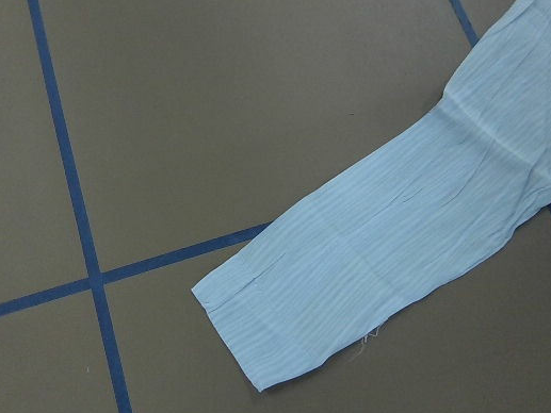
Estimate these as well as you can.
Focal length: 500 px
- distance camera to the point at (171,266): 41 centimeters.
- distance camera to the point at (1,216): 42 centimeters.
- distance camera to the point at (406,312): 41 centimeters.
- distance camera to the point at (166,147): 44 centimeters.
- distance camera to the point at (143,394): 39 centimeters.
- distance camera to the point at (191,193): 43 centimeters.
